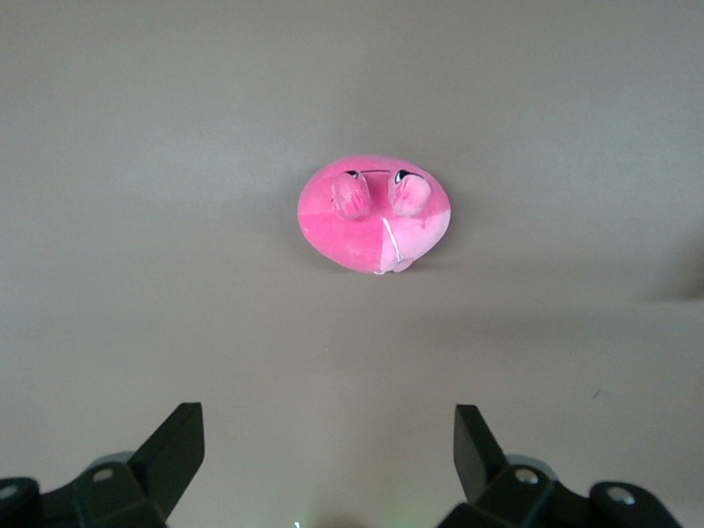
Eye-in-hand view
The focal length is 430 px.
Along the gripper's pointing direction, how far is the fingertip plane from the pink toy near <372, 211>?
That'd be 32.1 centimeters.
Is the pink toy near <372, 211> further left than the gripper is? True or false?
false
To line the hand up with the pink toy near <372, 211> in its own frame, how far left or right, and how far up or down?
Move the gripper 2.9 centimeters to the right and 9.8 centimeters up.
